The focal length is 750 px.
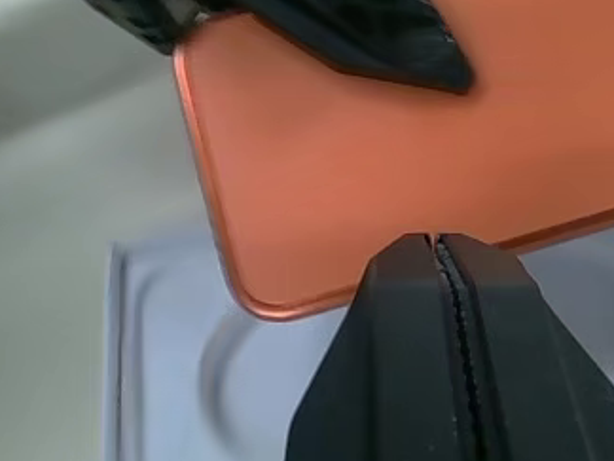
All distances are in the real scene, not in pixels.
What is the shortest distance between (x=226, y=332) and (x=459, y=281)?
0.161 m

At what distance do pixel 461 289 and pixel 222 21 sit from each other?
4.58 inches

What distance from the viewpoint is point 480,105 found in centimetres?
16.2

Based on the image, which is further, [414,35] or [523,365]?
[414,35]

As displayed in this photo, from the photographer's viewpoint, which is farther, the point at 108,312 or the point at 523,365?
the point at 108,312

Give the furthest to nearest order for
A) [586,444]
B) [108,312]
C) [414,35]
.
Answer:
1. [108,312]
2. [414,35]
3. [586,444]

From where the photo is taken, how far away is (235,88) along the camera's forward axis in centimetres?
17.0

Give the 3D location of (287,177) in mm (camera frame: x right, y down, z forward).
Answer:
(-4, -12, 164)

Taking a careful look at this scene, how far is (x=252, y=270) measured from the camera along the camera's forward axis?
16.2cm

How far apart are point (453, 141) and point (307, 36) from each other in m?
0.040

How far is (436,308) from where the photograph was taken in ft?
0.239

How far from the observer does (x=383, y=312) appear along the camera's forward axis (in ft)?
0.238

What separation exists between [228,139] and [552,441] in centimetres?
12.0

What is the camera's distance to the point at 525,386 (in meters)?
0.064

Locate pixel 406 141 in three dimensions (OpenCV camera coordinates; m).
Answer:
(0.022, -0.020, 0.163)

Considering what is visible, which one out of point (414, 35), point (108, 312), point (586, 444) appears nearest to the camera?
point (586, 444)

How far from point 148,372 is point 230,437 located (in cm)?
3.3

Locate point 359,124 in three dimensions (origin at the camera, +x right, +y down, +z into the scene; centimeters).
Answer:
(1.2, -2.3, 16.5)

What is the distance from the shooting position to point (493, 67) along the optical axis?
0.537ft

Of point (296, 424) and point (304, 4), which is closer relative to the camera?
point (296, 424)

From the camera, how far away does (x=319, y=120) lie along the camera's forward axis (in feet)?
0.544

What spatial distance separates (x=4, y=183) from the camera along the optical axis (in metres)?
0.289
